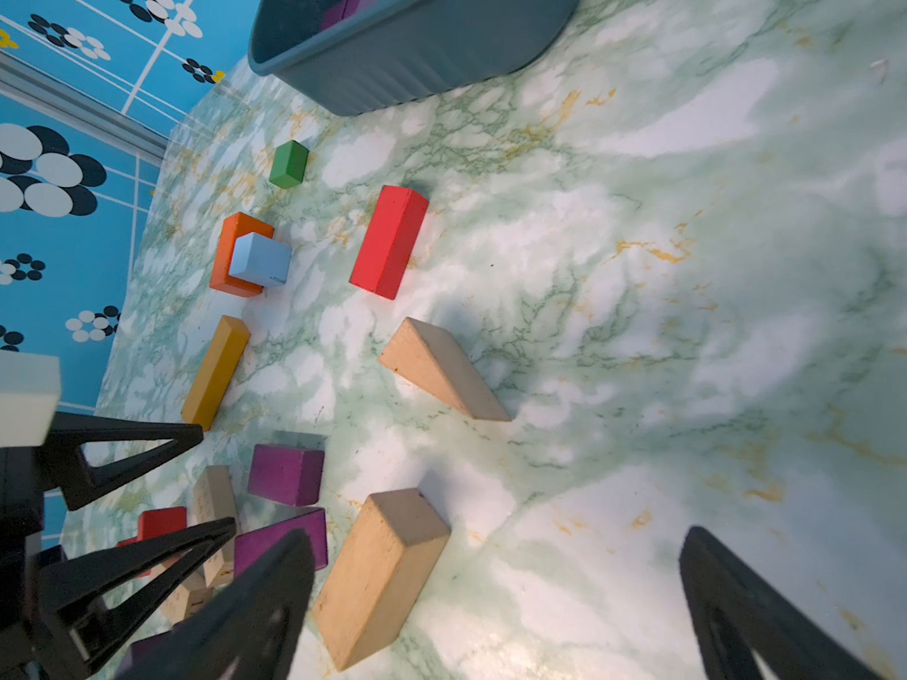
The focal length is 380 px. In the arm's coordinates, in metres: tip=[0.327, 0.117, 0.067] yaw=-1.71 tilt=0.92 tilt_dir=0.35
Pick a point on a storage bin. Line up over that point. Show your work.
Storage bin: pixel (406, 50)
Going straight down, the gripper lands at: (571, 521)
Offset right in the image ≈ -0.060 m
Offset up in the image ≈ 0.214 m
Image right, in the arm's axes = (cos(yaw), sin(yaw)) = (cos(-1.71), sin(-1.71)) = (-0.139, -0.990)
Image up, in the arm's axes = (-sin(yaw), cos(yaw)) = (0.990, -0.139)
Move = offset right × image right + offset up × image up = -0.060 × (-0.139, -0.990) + 0.214 × (0.990, -0.139) = (0.220, 0.030) m
Goal = tip + move = (0.327, 0.117) + (0.220, 0.030) = (0.547, 0.147) m
Distance to move = √(0.220² + 0.030²) = 0.222 m
Already lined up (within 0.02 m)? 0.222 ≥ 0.02, so no
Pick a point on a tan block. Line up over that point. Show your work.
Tan block: pixel (398, 536)
Going straight down, the gripper lands at: (571, 521)
Offset right in the image ≈ -0.062 m
Offset up in the image ≈ -0.007 m
Image right, in the arm's axes = (cos(yaw), sin(yaw)) = (cos(-1.71), sin(-1.71)) = (-0.139, -0.990)
Image up, in the arm's axes = (-sin(yaw), cos(yaw)) = (0.990, -0.139)
Move = offset right × image right + offset up × image up = -0.062 × (-0.139, -0.990) + (-0.007) × (0.990, -0.139) = (0.002, 0.062) m
Goal = tip + move = (0.327, 0.117) + (0.002, 0.062) = (0.329, 0.179) m
Distance to move = √(0.002² + 0.062²) = 0.062 m
Already lined up (within 0.02 m)? 0.062 ≥ 0.02, so no
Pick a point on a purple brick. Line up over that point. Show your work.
Purple brick: pixel (285, 471)
Going straight down, the gripper lands at: (571, 521)
Offset right in the image ≈ -0.170 m
Offset up in the image ≈ 0.015 m
Image right, in the arm's axes = (cos(yaw), sin(yaw)) = (cos(-1.71), sin(-1.71)) = (-0.139, -0.990)
Image up, in the arm's axes = (-sin(yaw), cos(yaw)) = (0.990, -0.139)
Move = offset right × image right + offset up × image up = -0.170 × (-0.139, -0.990) + 0.015 × (0.990, -0.139) = (0.038, 0.166) m
Goal = tip + move = (0.327, 0.117) + (0.038, 0.166) = (0.365, 0.283) m
Distance to move = √(0.038² + 0.166²) = 0.170 m
Already lined up (within 0.02 m)? 0.170 ≥ 0.02, so no
